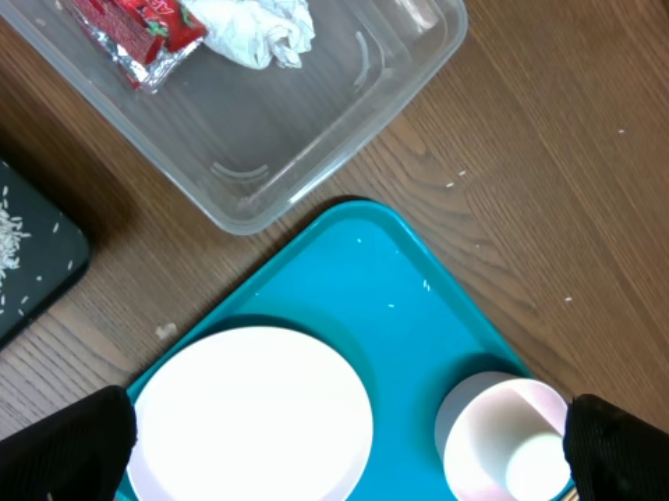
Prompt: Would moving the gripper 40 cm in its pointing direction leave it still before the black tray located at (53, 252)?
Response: nope

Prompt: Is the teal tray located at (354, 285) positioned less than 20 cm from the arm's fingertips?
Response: nope

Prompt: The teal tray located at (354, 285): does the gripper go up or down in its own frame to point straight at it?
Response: In the gripper frame, pointing straight at the teal tray located at (354, 285) requires the gripper to move down.

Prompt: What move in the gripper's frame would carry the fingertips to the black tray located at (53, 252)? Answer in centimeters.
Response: You'd move 20.5 cm left, 6.4 cm down and 20.6 cm forward.

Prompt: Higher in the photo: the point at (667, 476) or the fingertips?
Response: In the photo, the fingertips appear higher than the point at (667, 476).

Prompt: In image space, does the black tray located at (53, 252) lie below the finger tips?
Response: Nope.

